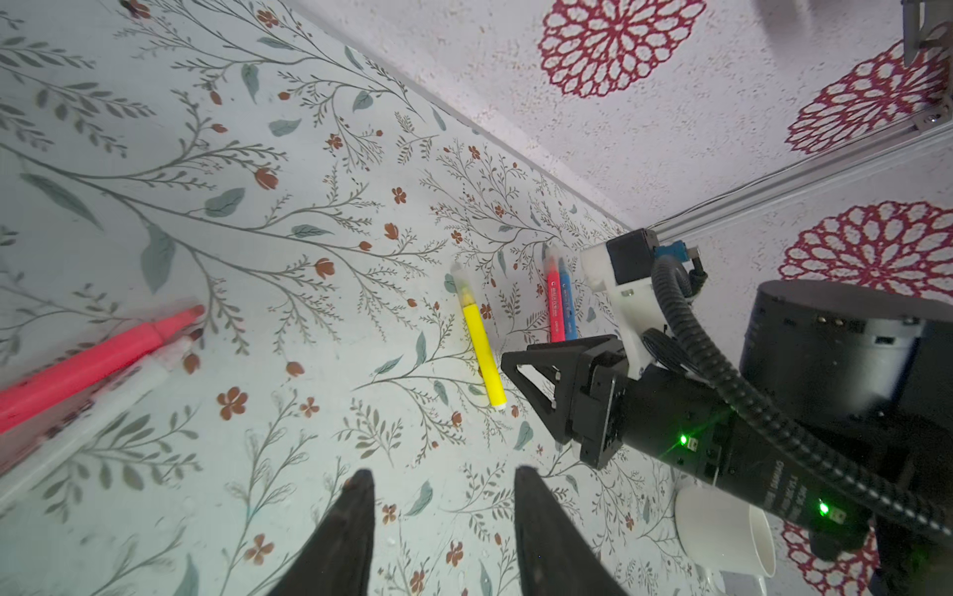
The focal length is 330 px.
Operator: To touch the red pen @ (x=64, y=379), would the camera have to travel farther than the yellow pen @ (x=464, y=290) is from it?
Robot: no
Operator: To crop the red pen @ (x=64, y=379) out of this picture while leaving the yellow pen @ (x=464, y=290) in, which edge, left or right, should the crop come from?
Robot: left
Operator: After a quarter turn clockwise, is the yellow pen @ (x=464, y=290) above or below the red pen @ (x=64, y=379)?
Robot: below
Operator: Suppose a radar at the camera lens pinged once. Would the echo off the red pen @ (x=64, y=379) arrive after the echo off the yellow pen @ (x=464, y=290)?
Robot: no
